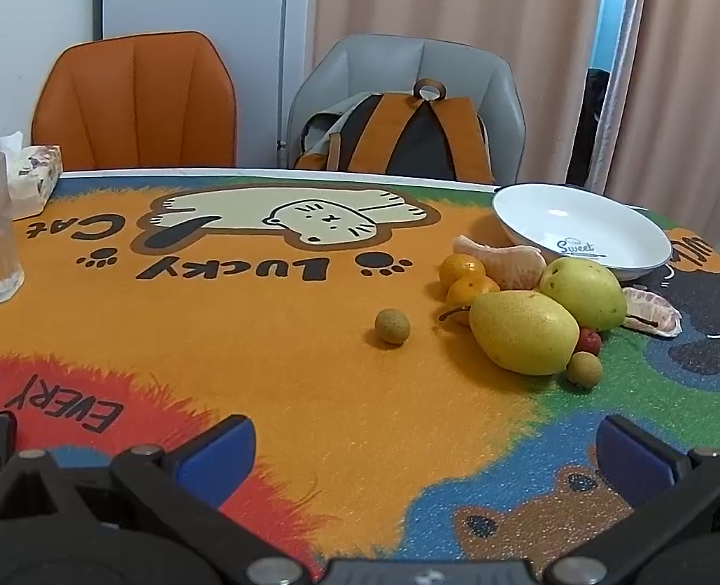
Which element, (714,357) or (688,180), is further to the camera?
(688,180)

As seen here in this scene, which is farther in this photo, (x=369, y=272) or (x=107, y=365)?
(x=369, y=272)

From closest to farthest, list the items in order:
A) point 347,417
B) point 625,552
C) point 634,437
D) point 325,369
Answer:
point 625,552 → point 634,437 → point 347,417 → point 325,369

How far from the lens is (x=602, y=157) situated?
1722 mm

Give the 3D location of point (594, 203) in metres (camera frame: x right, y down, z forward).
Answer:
(0.290, -0.113, 0.597)

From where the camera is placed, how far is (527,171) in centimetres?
178.8

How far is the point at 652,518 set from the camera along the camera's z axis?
65 millimetres

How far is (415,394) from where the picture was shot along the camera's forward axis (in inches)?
13.89

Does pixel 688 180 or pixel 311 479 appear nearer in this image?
pixel 311 479

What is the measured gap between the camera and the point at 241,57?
1.16m

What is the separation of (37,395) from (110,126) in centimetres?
93.2

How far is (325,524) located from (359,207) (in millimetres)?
414

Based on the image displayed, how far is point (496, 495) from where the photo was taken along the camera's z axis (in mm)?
282

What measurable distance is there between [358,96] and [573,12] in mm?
1018

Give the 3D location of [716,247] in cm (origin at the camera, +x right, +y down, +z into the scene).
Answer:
(157.6, -20.7, 192.1)

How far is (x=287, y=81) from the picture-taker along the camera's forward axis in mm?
1202

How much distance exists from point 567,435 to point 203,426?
240 millimetres

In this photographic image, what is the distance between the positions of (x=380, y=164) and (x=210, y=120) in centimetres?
46.8

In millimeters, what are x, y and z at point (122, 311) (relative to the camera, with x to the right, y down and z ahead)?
(-205, 16, 414)

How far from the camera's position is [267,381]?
0.36 meters

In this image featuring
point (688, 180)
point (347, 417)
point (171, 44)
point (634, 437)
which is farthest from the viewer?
point (688, 180)

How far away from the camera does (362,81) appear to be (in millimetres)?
1019

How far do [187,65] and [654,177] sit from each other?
169.4 cm
